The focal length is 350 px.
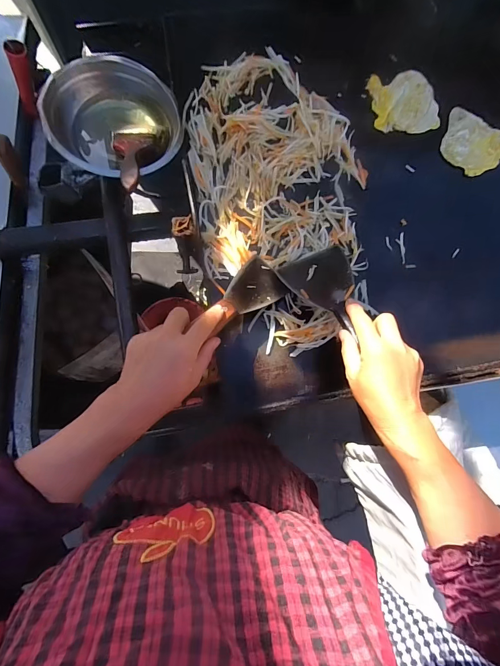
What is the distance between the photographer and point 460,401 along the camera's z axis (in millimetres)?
810

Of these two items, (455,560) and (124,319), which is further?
(124,319)

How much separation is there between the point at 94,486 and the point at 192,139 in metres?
0.502

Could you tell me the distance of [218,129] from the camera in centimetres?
52.3

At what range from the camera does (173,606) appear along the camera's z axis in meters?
0.189

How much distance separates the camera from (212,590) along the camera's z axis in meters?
0.212

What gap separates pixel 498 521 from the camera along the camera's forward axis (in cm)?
31.4

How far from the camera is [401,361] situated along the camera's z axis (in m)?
0.362

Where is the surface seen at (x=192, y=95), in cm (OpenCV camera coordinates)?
(-8.8, -36.3, 52.9)

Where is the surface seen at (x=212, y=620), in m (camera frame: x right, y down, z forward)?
(-0.020, 0.153, 0.184)

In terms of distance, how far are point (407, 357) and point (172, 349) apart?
244 millimetres

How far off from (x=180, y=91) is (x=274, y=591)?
0.620 metres

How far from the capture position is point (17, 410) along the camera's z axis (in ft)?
1.723

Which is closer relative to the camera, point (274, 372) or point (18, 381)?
point (274, 372)

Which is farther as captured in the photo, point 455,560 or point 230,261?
point 230,261

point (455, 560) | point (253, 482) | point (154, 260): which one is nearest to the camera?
point (455, 560)

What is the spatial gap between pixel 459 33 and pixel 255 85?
413 millimetres

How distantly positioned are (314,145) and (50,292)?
28.69 inches

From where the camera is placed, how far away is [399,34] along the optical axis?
65.7cm

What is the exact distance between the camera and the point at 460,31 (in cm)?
62.7

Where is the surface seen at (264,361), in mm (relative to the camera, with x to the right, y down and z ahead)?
(20, 39, 472)

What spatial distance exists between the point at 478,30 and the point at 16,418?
3.335 feet

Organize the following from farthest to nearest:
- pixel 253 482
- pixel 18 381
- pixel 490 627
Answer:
pixel 18 381, pixel 253 482, pixel 490 627
